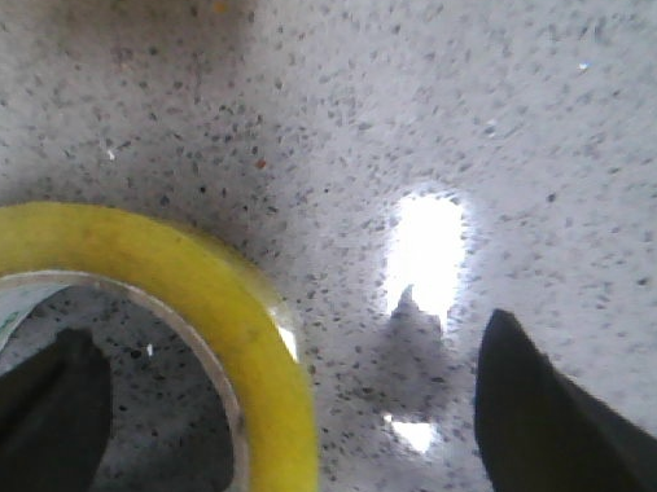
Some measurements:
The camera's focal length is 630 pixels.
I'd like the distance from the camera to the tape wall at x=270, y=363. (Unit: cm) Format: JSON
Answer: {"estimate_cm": 13.5}
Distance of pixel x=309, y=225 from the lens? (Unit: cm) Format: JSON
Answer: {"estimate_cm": 18.4}
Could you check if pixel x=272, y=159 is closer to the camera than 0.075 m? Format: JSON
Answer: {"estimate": false}
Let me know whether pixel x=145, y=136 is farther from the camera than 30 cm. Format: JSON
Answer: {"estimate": false}
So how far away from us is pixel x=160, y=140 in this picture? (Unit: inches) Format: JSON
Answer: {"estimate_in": 7.2}
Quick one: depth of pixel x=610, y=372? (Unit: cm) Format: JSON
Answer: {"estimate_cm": 18.4}
